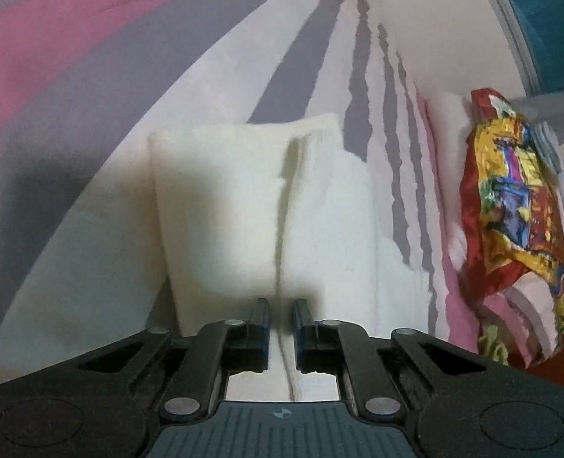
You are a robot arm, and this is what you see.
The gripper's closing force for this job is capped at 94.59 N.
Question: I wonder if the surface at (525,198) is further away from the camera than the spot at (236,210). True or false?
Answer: true

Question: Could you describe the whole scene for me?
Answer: A dark two-fingered gripper reaches in from the bottom of the view over a pale cream cloth item. The cloth lies on a striped surface in grey, white and pink tones. On the right there is a shiny, colourful package in red, yellow and blue, with other things partly visible near the edge.

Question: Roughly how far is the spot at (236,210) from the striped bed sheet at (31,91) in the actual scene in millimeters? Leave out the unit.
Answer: 110

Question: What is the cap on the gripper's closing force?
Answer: The closing force is capped at 94.59 N.

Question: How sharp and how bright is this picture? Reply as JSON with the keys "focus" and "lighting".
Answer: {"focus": "slightly soft", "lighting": "dim"}

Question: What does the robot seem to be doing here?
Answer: Handling or folding a cloth item

